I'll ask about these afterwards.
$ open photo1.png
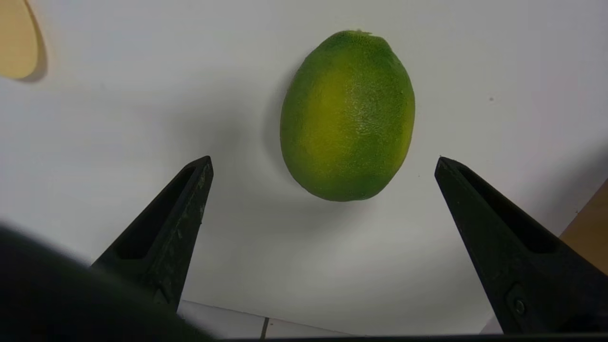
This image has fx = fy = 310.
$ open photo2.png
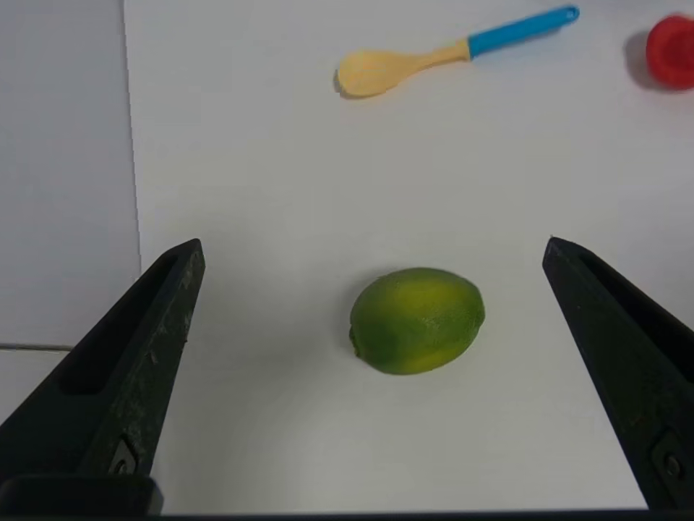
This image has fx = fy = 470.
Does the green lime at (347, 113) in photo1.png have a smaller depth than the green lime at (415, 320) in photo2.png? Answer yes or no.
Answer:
Yes.
